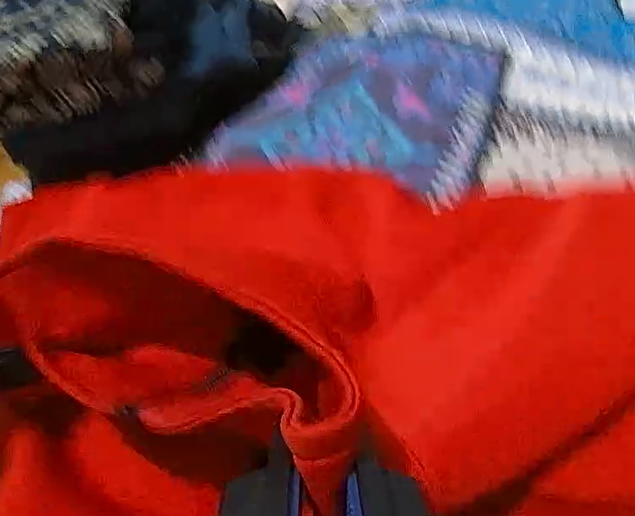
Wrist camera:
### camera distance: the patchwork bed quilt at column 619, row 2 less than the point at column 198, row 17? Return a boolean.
false

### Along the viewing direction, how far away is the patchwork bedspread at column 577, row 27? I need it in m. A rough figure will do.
I'd say 0.42 m.

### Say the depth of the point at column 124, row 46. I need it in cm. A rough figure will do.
About 31 cm.

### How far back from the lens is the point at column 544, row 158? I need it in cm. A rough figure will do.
Maybe 30 cm.

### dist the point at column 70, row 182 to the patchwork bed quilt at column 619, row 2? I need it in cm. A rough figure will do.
I get 59 cm.

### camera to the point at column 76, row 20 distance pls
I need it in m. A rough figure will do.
About 0.31 m from the camera.

